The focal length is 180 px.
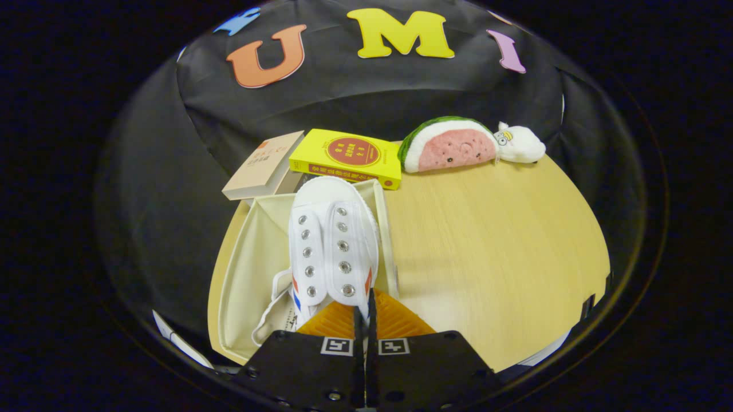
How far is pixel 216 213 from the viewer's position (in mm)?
632

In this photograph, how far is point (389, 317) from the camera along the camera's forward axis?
94mm

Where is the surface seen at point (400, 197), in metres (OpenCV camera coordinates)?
(0.067, -0.031, 0.430)

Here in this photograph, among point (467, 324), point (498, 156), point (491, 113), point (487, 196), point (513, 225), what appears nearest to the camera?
point (467, 324)

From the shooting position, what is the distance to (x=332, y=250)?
122 millimetres

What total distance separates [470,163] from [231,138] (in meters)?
0.93

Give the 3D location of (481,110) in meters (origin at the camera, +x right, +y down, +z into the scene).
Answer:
(0.480, -0.495, 0.587)

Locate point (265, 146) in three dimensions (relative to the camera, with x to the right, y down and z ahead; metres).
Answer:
(-0.350, -0.239, 0.504)

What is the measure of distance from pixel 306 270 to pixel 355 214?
0.06 meters

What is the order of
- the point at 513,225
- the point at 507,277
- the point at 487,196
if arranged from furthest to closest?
the point at 487,196 → the point at 513,225 → the point at 507,277

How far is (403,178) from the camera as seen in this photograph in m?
0.47

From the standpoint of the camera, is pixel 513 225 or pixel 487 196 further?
pixel 487 196

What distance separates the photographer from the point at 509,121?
607mm

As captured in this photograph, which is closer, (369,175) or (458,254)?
(458,254)

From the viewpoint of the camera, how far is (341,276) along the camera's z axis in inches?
4.49

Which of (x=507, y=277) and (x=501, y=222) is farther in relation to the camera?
(x=501, y=222)

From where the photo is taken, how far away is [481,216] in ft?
1.19

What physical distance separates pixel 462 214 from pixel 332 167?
31.5cm

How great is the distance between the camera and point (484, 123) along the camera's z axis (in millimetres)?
638

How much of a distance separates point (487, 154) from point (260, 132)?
830 mm

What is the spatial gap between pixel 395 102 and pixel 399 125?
113mm

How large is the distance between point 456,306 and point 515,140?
549mm

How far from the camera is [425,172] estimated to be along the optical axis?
478 millimetres
